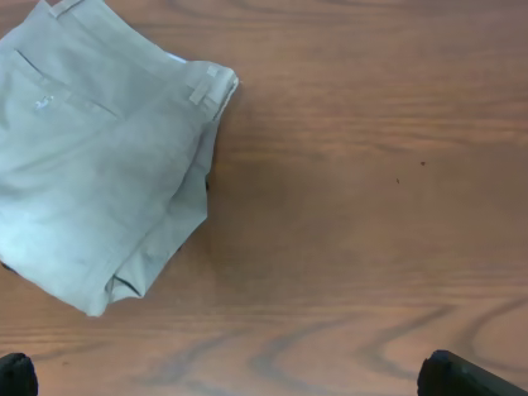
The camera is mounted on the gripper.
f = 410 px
Give the along-axis distance from the fingertip plane to the cloth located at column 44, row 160. I need it in cm. Number only.
26.1
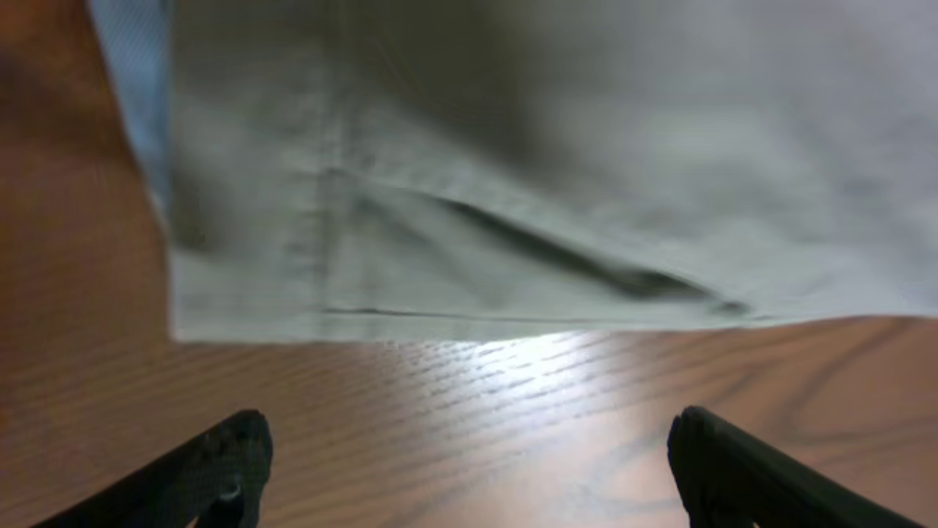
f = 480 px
Give the along-axis distance from the fingertip plane to the cloth located at column 466, row 169. I need it in cm. Number only.
6.6
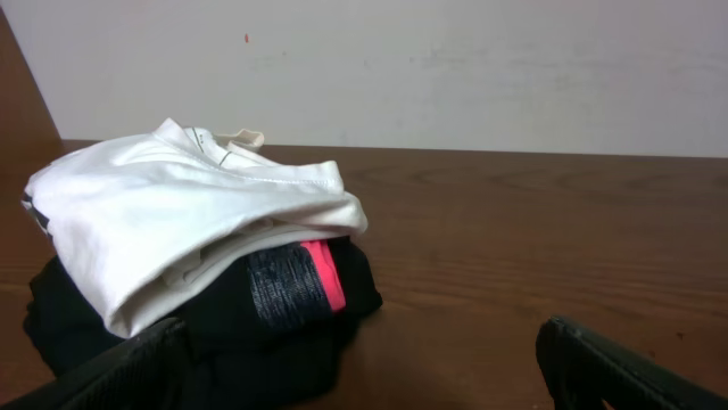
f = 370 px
Give the along-axis distance from the fingertip plane to the cloth located at column 157, row 204. I need it in cm. Number only.
10.0
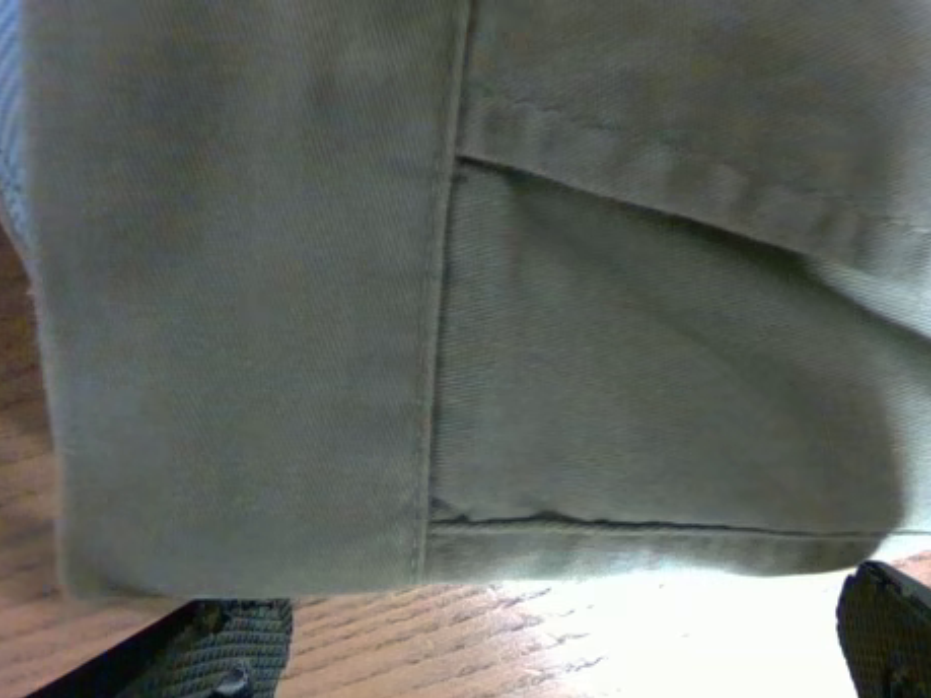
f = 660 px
Give the along-axis distance from the fingertip plane to the cloth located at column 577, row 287. I need it in cm. Number only.
0.9
